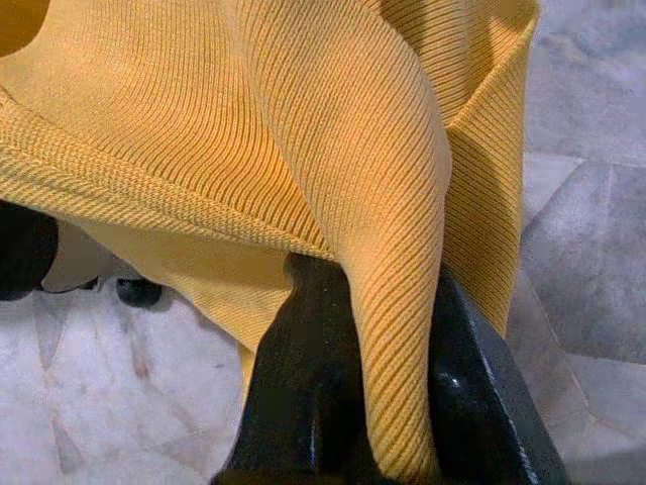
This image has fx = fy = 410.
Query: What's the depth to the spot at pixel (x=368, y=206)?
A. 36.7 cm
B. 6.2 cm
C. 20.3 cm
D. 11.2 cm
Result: B
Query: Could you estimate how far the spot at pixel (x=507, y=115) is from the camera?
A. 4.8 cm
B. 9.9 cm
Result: B
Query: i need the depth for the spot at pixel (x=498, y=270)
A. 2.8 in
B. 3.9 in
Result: B
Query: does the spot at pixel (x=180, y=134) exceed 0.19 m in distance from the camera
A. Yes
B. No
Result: B
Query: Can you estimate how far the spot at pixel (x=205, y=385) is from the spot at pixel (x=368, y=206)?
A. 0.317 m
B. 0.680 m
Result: B
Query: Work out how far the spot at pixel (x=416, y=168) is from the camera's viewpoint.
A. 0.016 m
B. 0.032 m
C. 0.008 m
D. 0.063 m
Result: D
